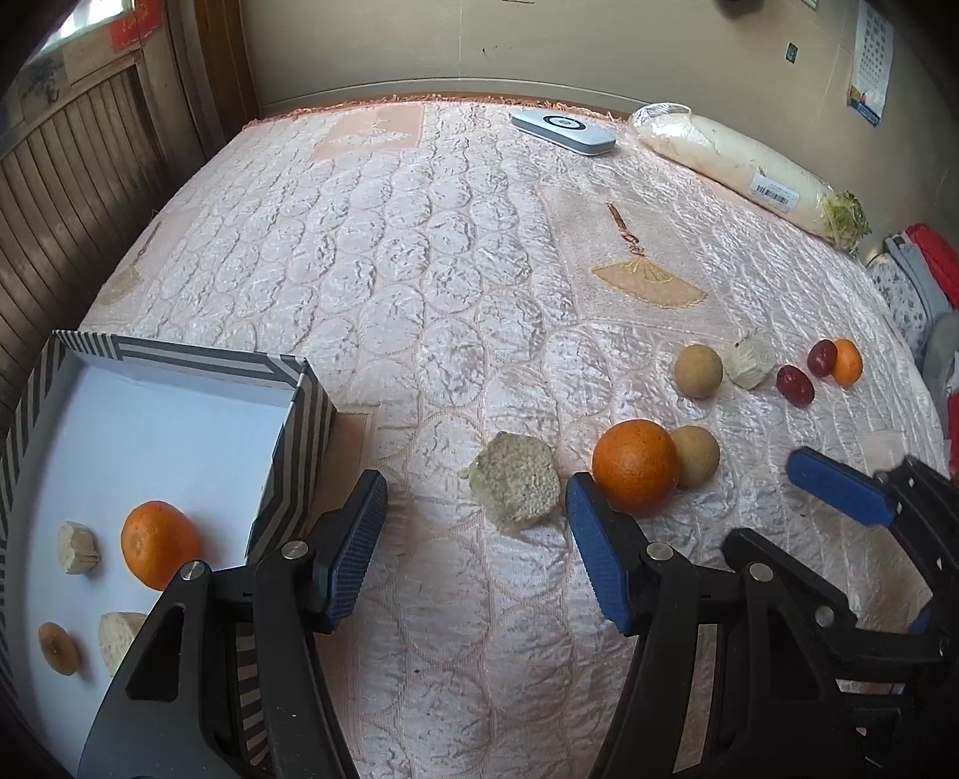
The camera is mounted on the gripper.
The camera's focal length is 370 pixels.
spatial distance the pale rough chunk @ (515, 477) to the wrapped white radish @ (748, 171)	38.2 cm
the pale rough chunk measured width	2.9 cm
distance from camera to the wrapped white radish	24.1 cm
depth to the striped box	10.2 cm
